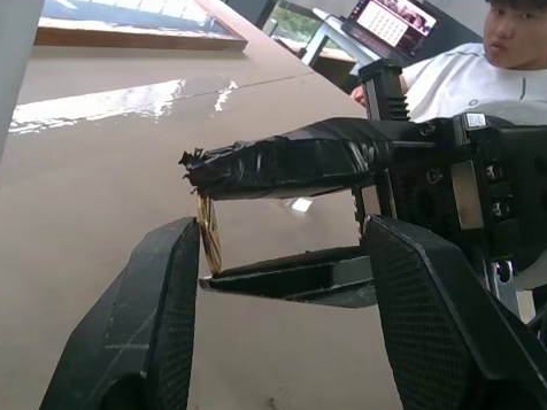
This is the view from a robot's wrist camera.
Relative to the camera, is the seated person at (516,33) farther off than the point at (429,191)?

yes

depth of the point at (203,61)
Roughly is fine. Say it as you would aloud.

four hundred seventy-seven millimetres

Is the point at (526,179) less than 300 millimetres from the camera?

yes

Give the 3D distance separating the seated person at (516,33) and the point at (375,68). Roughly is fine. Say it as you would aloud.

one thousand twenty-six millimetres

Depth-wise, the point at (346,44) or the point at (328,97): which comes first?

the point at (328,97)

